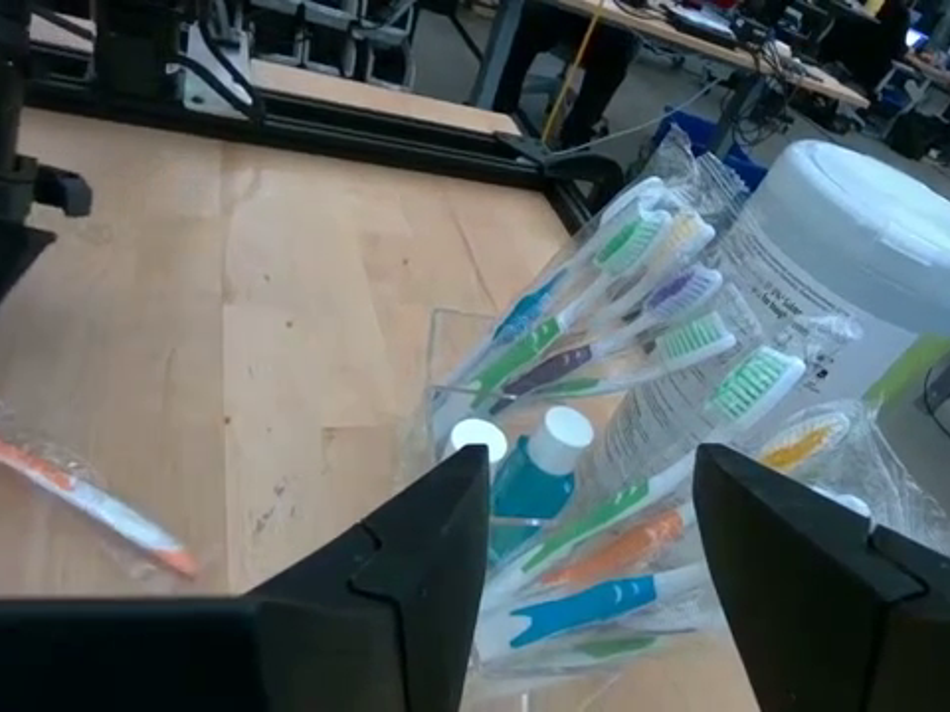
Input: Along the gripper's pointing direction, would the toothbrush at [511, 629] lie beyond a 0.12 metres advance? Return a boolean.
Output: False
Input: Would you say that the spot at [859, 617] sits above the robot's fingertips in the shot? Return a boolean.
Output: False
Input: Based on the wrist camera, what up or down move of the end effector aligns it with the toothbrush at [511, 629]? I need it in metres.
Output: 0.097 metres down
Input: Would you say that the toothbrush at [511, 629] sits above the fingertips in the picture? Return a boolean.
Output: False
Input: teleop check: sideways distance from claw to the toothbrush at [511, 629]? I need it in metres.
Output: 0.017 metres to the left
